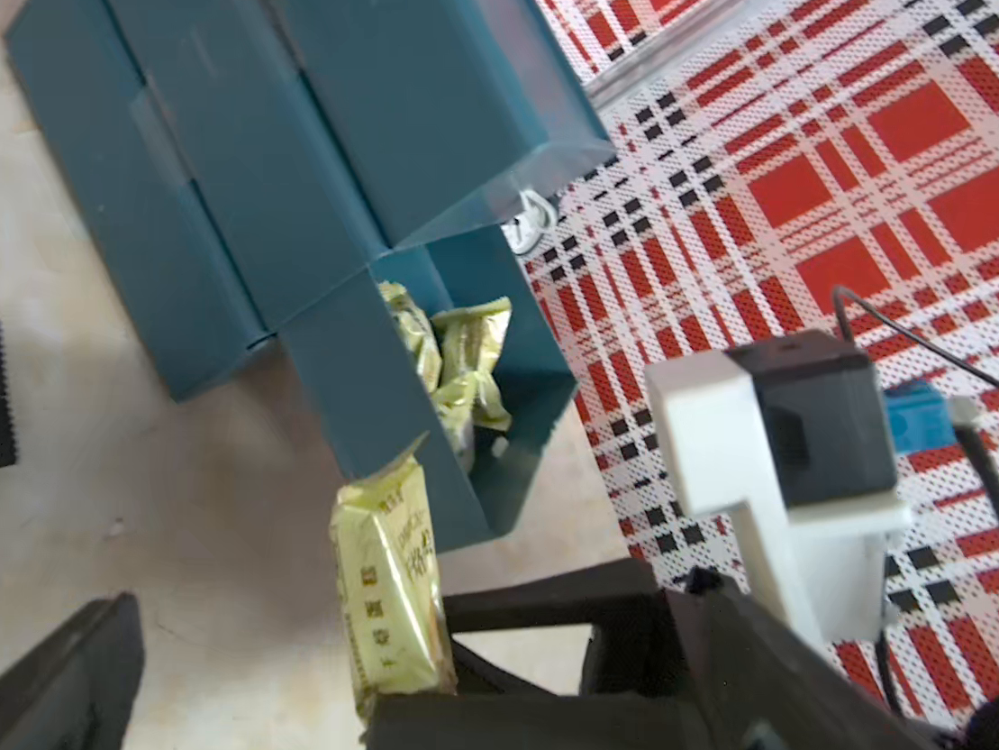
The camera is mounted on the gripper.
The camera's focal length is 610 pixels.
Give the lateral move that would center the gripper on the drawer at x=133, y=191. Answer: 13.7 centimeters left
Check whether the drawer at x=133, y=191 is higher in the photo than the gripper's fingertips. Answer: yes
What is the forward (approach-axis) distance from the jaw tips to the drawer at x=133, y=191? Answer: 22.0 centimeters
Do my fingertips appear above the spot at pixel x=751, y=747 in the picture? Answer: yes
